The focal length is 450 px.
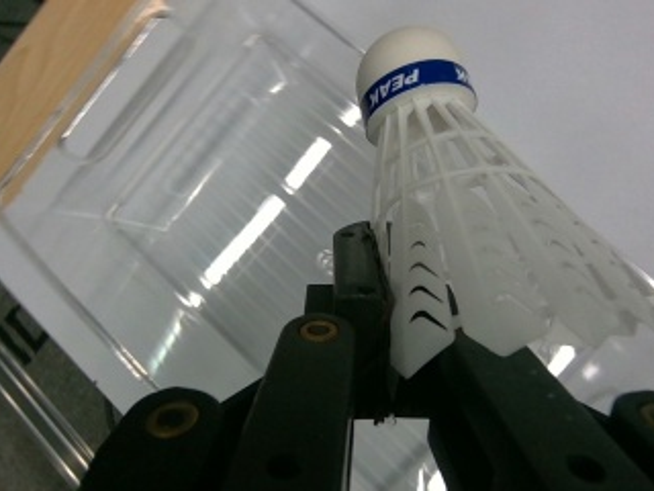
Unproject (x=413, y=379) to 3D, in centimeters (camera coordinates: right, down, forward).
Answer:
(1.5, 2.3, 7.6)

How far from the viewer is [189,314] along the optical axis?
261 mm

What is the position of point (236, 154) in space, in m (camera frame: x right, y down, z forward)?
(-0.053, -0.053, 0.260)

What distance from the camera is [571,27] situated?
0.23 m

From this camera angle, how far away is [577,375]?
220 millimetres

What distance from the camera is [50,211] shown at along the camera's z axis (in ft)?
0.92

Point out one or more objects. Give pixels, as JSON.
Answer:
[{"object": "white plastic shuttlecock", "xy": [469, 226]}]

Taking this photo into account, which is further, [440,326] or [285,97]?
[285,97]

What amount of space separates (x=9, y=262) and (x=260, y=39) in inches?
8.36

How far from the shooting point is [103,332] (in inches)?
10.68

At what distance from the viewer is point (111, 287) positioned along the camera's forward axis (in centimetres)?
27.1

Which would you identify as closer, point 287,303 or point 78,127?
point 287,303

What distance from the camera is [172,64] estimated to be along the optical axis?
10.59 inches

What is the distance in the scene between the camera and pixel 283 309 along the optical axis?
0.822 feet

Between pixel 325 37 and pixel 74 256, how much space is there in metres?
0.20

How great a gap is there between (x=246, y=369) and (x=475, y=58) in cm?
21.3

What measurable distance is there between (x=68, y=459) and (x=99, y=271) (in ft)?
3.40
